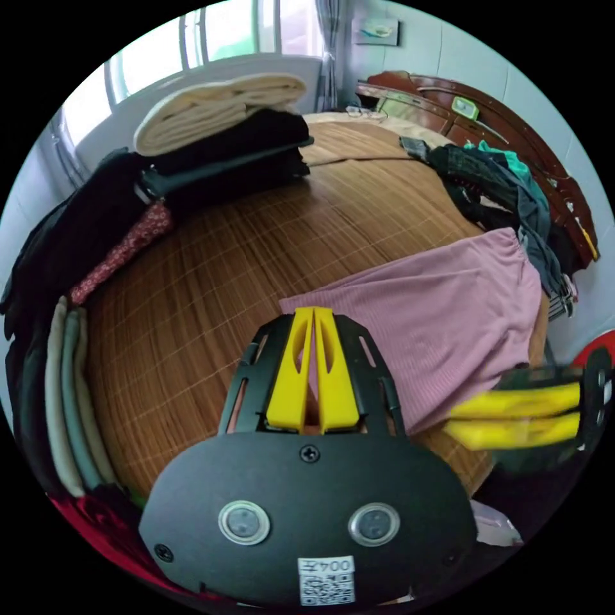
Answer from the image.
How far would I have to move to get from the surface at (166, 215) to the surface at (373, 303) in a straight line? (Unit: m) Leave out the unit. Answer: 0.485
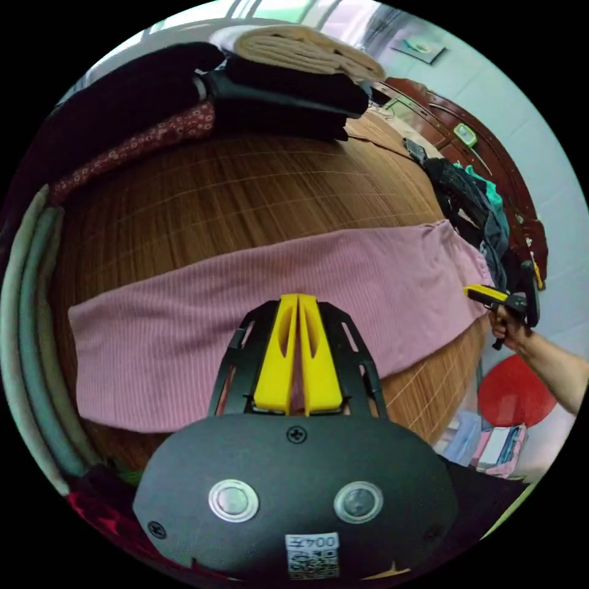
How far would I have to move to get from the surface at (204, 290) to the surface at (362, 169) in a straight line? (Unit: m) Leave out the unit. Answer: 0.511
